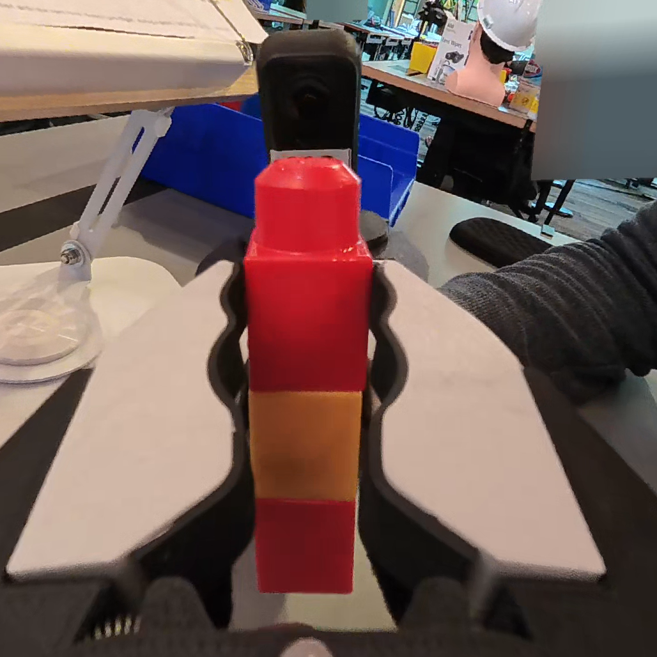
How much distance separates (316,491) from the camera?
5.67 inches

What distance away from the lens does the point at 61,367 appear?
0.281m

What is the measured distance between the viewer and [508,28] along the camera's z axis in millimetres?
1583

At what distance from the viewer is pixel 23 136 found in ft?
1.811

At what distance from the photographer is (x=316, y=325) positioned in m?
0.127

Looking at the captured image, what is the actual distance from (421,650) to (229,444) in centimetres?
3.8

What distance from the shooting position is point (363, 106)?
479.5 centimetres

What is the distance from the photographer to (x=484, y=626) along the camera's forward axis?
0.222 feet

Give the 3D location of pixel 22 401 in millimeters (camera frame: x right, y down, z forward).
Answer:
(-159, 37, 260)

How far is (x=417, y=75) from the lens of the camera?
208.2 centimetres

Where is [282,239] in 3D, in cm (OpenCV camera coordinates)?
(-1.2, -2.1, 12.2)

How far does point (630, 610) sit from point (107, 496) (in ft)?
0.214

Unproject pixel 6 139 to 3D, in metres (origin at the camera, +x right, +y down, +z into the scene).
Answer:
(-0.349, -0.205, 0.534)

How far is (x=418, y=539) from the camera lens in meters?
0.069
